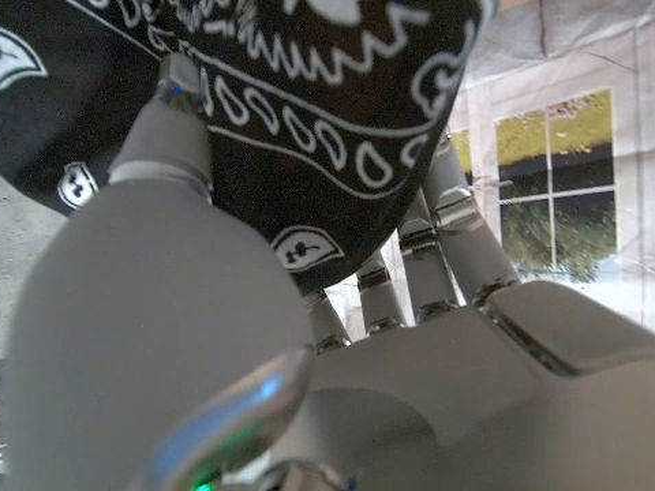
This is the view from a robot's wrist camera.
Question: Quick one: depth of the point at <603, 165>, in centimetres? No need to be exact. Number only.
Answer: 41

Question: Give me the range from the camera to the point at <546, 191>. Give it in centimetres. No need to be exact. Number only.
Answer: 46

Question: Can you tell how far the point at <590, 156> is from the camera, in centimetres? No need to be exact. Number only.
Answer: 42

